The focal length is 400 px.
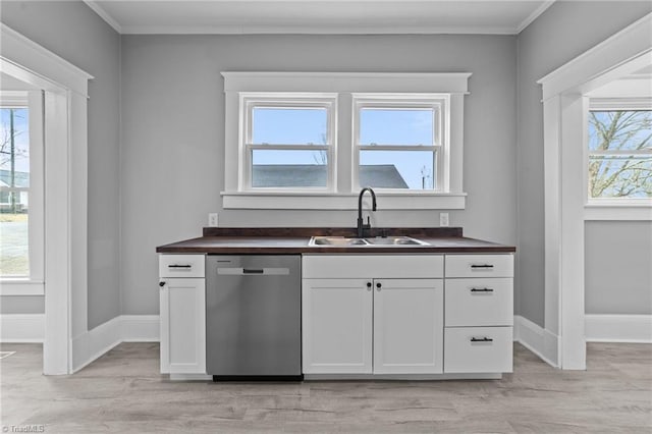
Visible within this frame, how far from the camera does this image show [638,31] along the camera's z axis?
2090 mm

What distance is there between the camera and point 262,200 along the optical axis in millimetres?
3330

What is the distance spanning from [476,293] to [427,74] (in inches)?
71.8

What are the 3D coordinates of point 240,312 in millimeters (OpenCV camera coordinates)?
(-525, 588, 2482)

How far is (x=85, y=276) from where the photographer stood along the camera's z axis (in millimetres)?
2875

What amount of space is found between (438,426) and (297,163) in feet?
7.24

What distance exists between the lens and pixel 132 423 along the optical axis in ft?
6.86

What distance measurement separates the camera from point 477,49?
3.36 m

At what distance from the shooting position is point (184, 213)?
3.37m

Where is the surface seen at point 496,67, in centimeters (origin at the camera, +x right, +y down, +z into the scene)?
(143, -125, 337)

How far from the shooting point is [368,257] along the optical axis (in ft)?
8.23

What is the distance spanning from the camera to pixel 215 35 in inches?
131

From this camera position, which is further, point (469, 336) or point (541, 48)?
point (541, 48)

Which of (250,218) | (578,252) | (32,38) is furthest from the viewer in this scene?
(250,218)

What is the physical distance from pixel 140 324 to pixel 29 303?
998mm

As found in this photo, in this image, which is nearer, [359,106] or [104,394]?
[104,394]

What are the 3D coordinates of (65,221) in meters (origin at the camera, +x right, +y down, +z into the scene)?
(-1.75, 0.03, 2.70)

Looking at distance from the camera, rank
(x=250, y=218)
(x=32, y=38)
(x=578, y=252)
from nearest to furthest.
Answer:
(x=32, y=38) < (x=578, y=252) < (x=250, y=218)

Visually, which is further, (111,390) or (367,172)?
(367,172)

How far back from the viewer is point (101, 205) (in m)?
3.09

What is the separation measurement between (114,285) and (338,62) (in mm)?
2603

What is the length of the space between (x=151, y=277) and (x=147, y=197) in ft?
2.22

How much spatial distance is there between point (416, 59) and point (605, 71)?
141 centimetres
